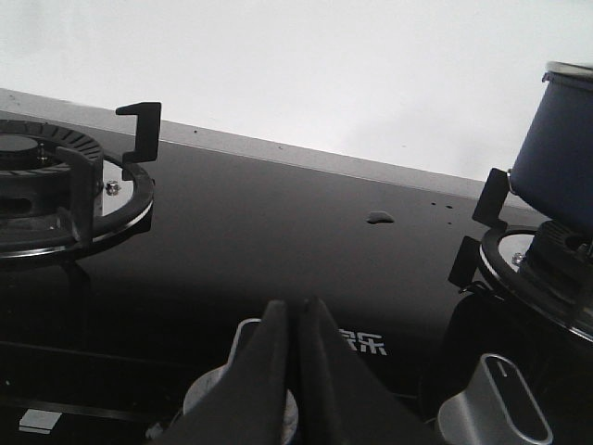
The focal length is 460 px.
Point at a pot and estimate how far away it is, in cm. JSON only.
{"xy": [559, 140], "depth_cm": 30.7}
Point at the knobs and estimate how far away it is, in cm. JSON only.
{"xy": [495, 407], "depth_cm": 16.0}
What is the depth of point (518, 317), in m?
0.297
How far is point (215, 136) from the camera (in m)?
0.534
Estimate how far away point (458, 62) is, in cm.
53.8
